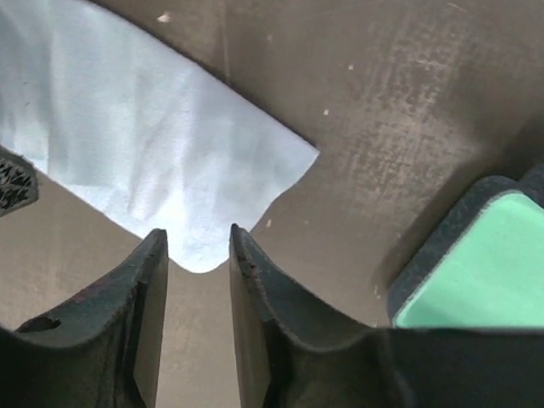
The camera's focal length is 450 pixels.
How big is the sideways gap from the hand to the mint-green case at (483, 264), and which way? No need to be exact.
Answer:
10cm to the right.
